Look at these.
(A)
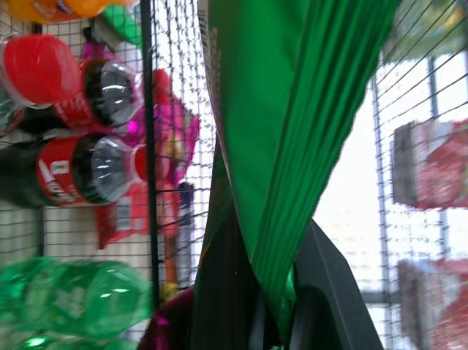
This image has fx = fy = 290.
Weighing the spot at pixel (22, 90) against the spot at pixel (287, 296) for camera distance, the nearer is the spot at pixel (287, 296).
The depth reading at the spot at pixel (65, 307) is 0.211 m.
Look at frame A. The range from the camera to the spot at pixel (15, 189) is 0.230 m.
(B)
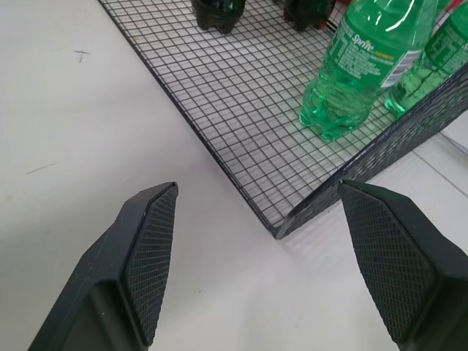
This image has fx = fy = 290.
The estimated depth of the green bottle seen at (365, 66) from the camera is 0.206 m.
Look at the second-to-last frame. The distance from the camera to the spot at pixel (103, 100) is 0.232 m.
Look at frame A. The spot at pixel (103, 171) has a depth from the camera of 0.222 m.
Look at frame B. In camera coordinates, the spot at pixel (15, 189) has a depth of 0.195 m.
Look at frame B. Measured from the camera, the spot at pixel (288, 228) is 0.192 m away.
